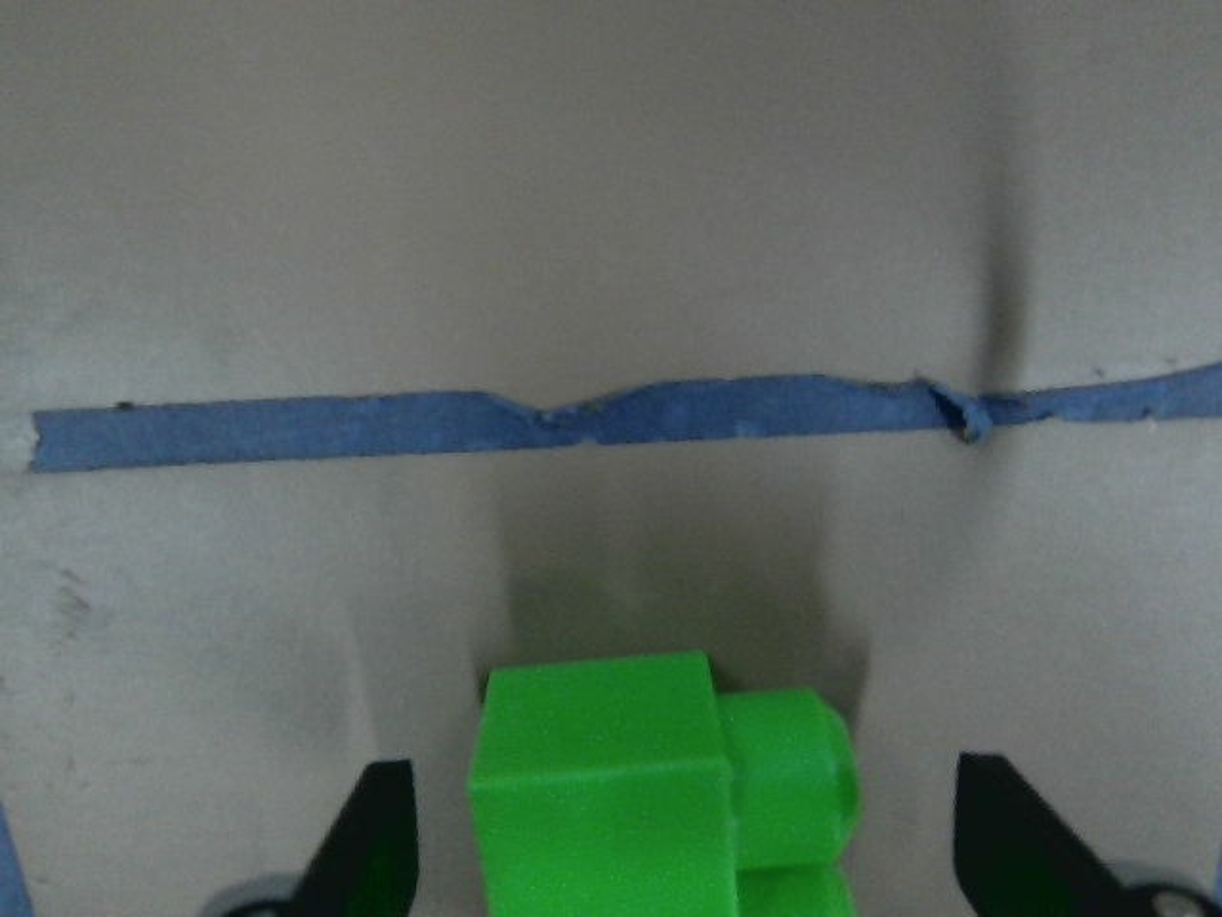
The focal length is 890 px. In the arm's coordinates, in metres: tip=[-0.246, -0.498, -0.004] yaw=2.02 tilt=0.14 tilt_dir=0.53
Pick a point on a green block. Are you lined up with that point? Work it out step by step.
Green block: at (638, 784)
Spot straight below the gripper: (680, 778)
Gap right in the image: about -0.008 m
Gap up in the image: about 0.020 m
Image right, in the arm's axes = (cos(yaw), sin(yaw)) = (cos(2.02), sin(2.02)) = (-0.434, 0.901)
Image up, in the arm's axes = (-sin(yaw), cos(yaw)) = (-0.901, -0.434)
Move = gap right * image right + gap up * image up = -0.008 * (-0.434, 0.901) + 0.020 * (-0.901, -0.434) = (-0.015, -0.016) m
Goal = tip + move = (-0.246, -0.498) + (-0.015, -0.016) = (-0.261, -0.514) m
Length of the move = sqrt((-0.015)^2 + (-0.016)^2) = 0.022 m
Lined up (within 0.02 m)? 0.022 >= 0.02, so no
